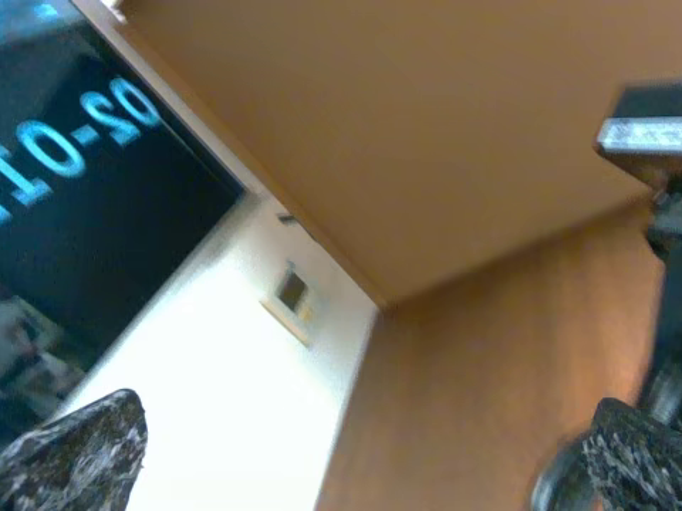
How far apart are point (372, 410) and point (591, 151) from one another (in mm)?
587

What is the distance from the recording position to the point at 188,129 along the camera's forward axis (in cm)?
95.5

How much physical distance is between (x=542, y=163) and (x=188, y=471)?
2.386ft

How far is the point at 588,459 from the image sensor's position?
0.094 meters

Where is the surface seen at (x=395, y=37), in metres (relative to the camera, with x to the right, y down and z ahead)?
(0.088, -0.347, 0.727)

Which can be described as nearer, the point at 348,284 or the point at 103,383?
the point at 103,383

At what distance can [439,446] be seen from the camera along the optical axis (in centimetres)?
66.2

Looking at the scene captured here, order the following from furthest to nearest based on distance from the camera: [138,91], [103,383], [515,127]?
[138,91]
[515,127]
[103,383]

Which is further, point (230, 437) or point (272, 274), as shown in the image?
point (272, 274)

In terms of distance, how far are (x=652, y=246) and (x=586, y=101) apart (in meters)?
0.621

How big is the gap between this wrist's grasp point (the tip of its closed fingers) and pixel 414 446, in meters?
0.663

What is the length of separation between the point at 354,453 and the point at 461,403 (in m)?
0.210

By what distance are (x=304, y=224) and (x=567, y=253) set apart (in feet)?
1.758

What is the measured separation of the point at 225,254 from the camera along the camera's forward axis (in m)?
0.837

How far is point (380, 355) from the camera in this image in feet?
3.103

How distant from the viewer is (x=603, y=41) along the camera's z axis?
0.638 metres

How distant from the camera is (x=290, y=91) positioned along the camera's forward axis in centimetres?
84.1

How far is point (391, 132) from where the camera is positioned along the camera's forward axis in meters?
0.828

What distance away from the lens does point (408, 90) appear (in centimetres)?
77.1

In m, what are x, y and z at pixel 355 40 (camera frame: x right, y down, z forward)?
(0.025, -0.350, 0.749)

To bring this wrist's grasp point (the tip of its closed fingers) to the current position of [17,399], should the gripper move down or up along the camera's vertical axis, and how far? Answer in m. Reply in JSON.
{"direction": "down", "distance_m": 0.138}

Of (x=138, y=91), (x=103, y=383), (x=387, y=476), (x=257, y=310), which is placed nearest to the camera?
(x=103, y=383)

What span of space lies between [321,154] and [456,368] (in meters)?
0.471

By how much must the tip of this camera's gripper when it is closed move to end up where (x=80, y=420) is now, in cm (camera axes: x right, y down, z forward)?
(-5.0, -0.6, -1.5)

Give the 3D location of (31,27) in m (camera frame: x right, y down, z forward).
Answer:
(-0.506, -0.375, 0.793)

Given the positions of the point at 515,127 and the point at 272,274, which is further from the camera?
the point at 272,274

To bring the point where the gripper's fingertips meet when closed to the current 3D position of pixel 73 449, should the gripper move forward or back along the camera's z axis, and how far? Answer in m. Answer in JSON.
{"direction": "back", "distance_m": 0.021}
